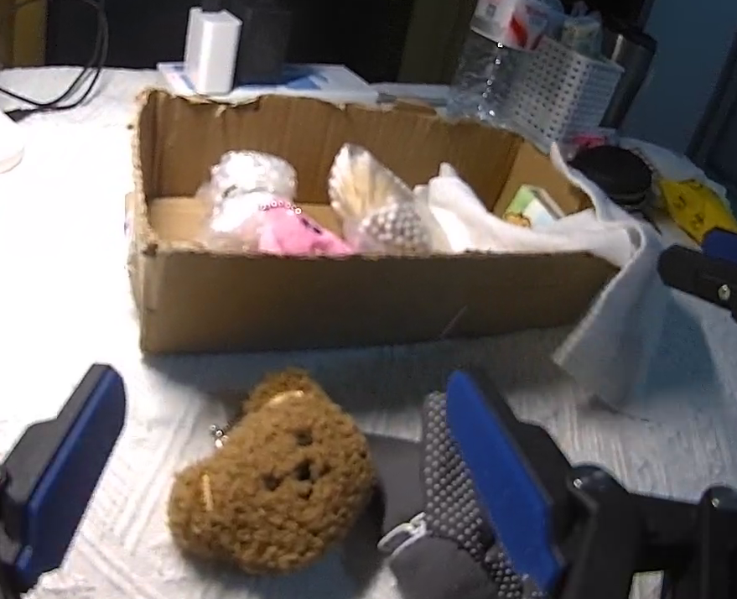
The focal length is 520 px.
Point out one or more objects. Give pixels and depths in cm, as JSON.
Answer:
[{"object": "pink plush", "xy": [298, 232], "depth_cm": 20.9}, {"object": "cardboard box", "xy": [370, 299], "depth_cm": 20.9}, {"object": "grey dotted glove", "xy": [462, 572], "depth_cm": 15.1}, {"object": "white towel", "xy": [630, 303], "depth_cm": 23.7}]

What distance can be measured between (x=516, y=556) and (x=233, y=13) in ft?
1.26

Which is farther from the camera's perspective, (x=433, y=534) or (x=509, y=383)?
(x=509, y=383)

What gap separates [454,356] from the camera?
10.24 inches

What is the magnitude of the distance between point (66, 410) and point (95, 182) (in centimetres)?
22.9

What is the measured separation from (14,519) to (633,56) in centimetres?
70.0

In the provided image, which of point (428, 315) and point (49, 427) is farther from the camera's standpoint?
point (428, 315)

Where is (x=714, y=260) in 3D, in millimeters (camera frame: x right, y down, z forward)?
(148, -11, 182)

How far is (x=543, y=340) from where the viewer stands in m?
0.29

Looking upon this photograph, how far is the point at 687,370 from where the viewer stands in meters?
0.32

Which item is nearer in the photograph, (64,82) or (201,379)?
(201,379)

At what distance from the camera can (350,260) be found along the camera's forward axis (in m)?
0.18

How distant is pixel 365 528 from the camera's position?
17.8cm

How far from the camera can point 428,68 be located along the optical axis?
1.05 meters

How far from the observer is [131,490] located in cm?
15.7

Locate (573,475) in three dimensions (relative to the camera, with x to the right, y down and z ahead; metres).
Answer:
(0.036, 0.031, 0.081)

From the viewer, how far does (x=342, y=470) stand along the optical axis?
0.16 metres

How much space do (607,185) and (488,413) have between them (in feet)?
1.35
